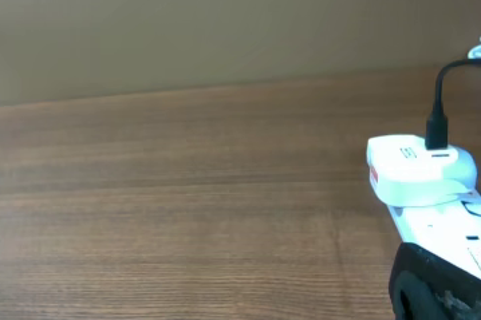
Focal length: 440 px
> In this picture, how far from the camera is the white adapter at <422, 177>? No need to be exact. Reply in plain English.
The white adapter at <422, 177> is at a depth of 31 cm.
> Check: the white adapter at <422, 177> lies to the left of the end effector?
no
